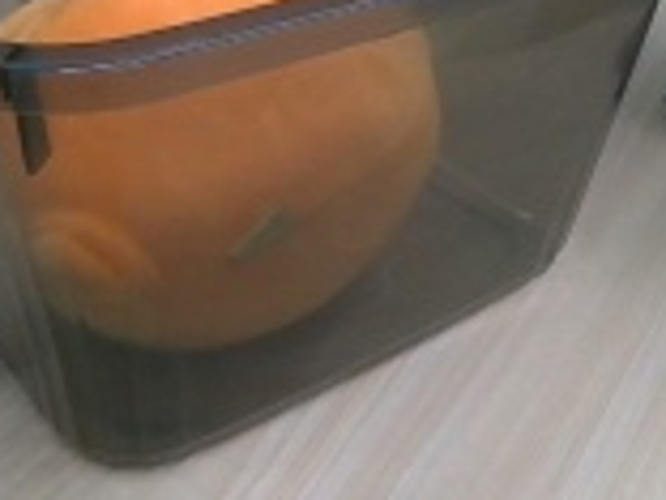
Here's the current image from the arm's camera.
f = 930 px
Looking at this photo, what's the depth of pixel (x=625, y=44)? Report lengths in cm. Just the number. 28.6
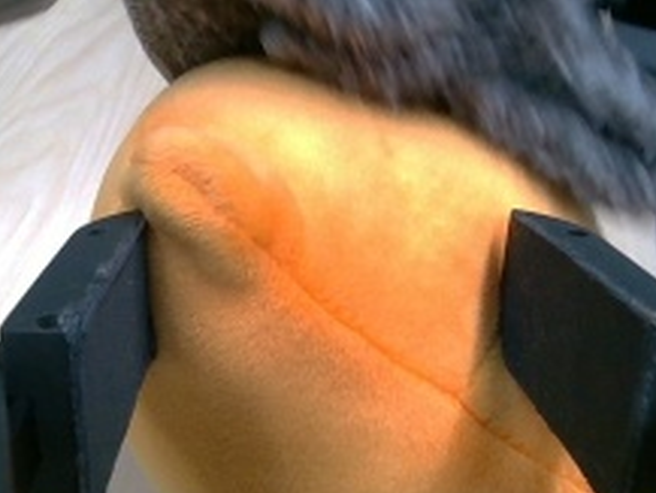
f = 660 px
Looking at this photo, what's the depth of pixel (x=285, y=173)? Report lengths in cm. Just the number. 9.0
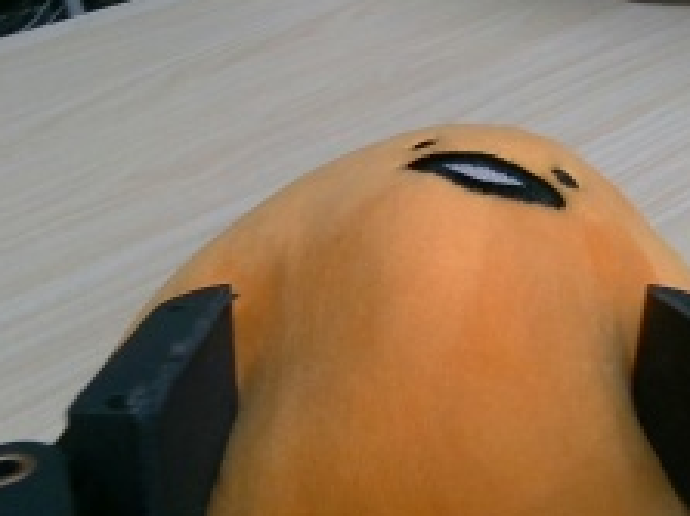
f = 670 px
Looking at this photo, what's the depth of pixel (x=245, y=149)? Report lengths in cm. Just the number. 30.4
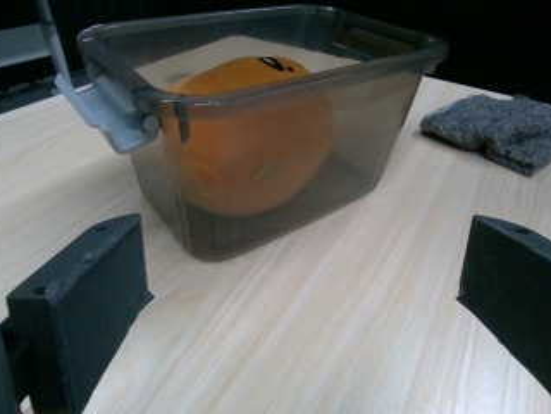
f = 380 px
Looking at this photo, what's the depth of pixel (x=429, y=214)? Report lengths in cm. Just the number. 32.6
